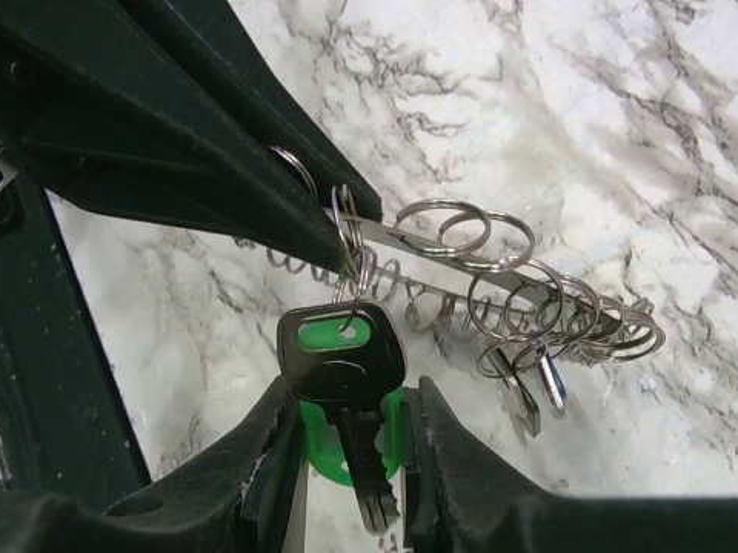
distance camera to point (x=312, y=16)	14.5 inches
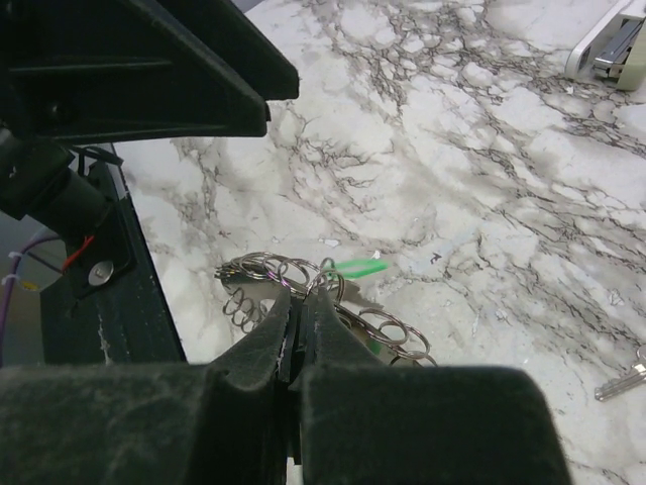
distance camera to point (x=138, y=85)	5.1 inches
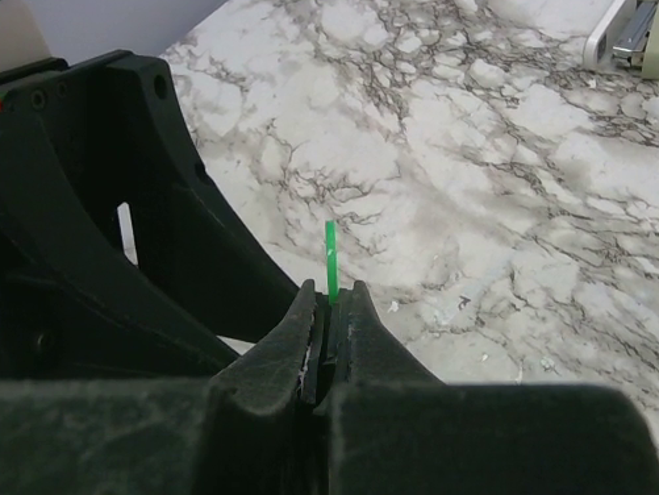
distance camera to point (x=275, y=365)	3.4 inches
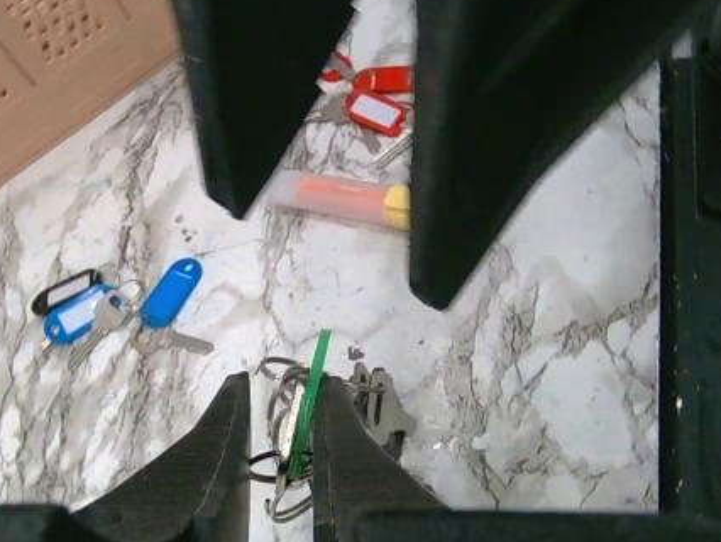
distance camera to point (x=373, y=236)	14.7 inches
